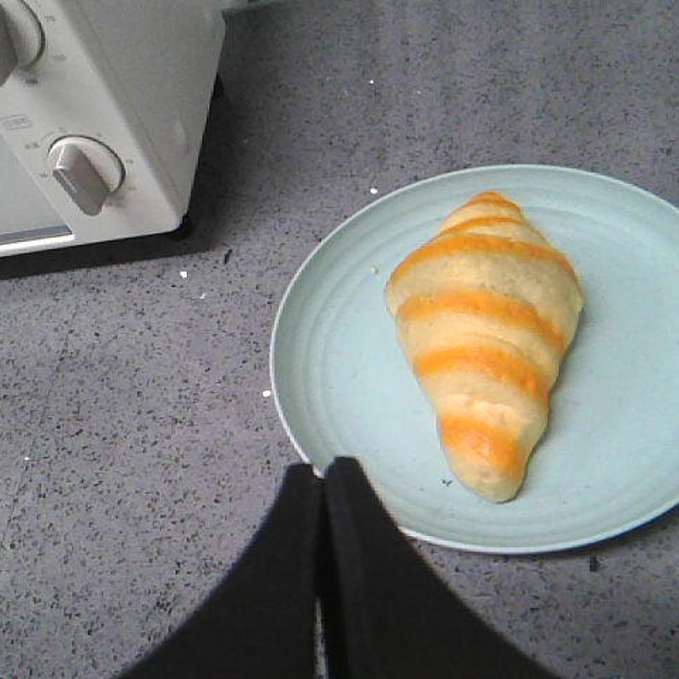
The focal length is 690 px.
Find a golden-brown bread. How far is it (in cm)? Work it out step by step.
Pixel: (484, 303)
Edges: (418, 377), (579, 311)
Apparent size = √((579 - 418)² + (377 - 311)²) = 174 px
Real size ≈ 7.4 cm
Distance from the camera = focal length · real size / apparent size = 690 · 7.4 / 174 = 29.3 cm
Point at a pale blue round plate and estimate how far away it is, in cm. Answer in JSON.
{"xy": [654, 396], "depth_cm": 28.7}
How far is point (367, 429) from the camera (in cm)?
30.8
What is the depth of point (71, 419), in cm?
35.5
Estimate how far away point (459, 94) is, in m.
0.45
